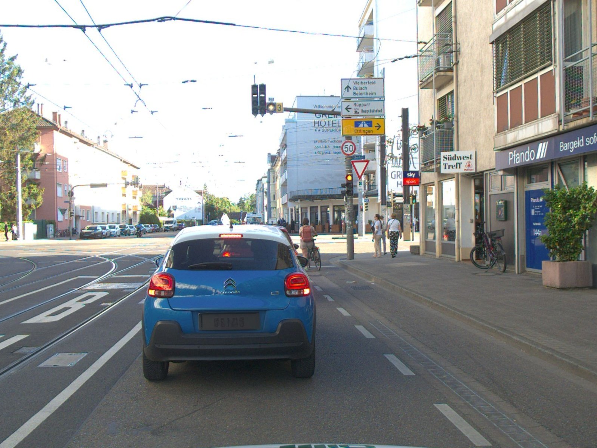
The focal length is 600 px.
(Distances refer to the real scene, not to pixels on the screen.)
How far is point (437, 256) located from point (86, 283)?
39.5 ft

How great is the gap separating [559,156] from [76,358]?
9.75m

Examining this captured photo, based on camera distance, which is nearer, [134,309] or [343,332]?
[343,332]

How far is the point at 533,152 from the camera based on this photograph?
1322 centimetres

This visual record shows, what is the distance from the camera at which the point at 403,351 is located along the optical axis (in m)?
7.27

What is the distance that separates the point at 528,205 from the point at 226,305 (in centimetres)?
1114

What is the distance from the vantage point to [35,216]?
6831 centimetres

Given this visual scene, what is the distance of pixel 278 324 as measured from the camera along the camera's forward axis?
5.53 m

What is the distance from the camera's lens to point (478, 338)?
800 cm

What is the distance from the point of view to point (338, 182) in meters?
74.5

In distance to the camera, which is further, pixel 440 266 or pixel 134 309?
pixel 440 266

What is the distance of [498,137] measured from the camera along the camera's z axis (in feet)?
48.1

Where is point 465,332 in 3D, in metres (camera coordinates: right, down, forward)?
(2.31, 1.43, 8.38)

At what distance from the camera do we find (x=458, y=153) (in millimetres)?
17762

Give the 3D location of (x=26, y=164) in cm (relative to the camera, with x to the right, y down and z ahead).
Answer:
(-2729, -565, 6029)

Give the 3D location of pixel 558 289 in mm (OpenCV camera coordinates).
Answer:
(4877, 1177, 11323)

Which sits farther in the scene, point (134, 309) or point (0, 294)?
point (0, 294)

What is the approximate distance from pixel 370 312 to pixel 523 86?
6247mm

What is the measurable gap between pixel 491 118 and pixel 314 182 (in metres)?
57.8

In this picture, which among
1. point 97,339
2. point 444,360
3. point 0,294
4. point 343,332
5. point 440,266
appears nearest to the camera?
point 444,360

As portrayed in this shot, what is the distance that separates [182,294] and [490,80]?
1350cm

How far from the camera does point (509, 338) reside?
305 inches

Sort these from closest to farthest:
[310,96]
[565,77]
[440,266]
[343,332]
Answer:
[343,332], [565,77], [440,266], [310,96]
